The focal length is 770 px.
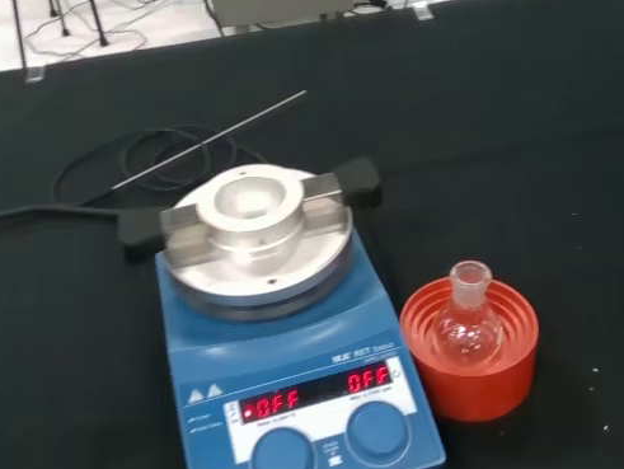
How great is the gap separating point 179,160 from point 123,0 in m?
2.284

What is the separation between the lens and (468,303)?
0.516 metres

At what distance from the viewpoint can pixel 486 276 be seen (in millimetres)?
507

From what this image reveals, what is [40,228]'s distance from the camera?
0.739m

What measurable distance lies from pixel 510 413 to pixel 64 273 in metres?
0.395

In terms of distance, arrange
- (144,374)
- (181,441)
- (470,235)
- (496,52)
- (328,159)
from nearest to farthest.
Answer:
1. (181,441)
2. (144,374)
3. (470,235)
4. (328,159)
5. (496,52)

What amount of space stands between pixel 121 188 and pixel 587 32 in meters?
0.581

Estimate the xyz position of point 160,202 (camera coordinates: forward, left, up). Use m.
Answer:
(0.756, 0.147, 0.031)

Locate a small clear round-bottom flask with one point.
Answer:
(469, 318)

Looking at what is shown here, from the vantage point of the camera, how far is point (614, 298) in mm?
613

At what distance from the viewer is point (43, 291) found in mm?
673

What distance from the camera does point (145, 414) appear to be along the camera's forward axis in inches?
22.29

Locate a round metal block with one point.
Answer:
(256,234)

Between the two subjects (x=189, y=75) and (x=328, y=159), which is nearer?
(x=328, y=159)

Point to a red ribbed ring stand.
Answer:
(470,397)

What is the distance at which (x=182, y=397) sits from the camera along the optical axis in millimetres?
508

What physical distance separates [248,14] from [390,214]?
1850 millimetres

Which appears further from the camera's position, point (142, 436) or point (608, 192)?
point (608, 192)

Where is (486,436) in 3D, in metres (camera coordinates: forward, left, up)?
(0.528, -0.118, -0.138)

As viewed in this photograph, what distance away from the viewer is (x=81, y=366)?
0.606m
